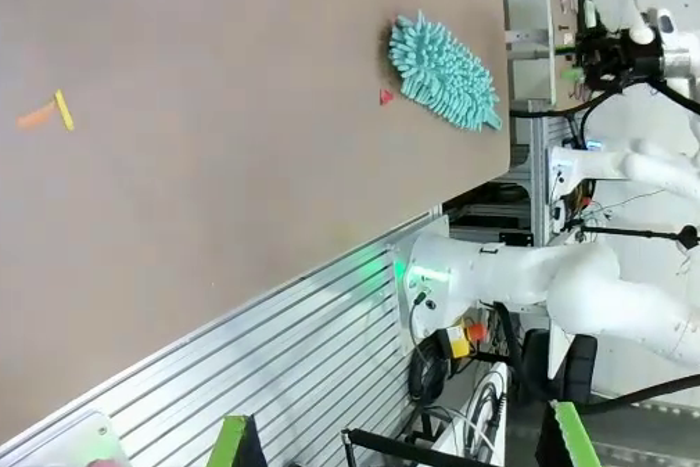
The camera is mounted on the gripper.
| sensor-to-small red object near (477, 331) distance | 1159 mm |
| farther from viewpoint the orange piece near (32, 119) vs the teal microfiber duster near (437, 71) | the teal microfiber duster |
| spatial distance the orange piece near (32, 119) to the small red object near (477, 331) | 1017 mm |
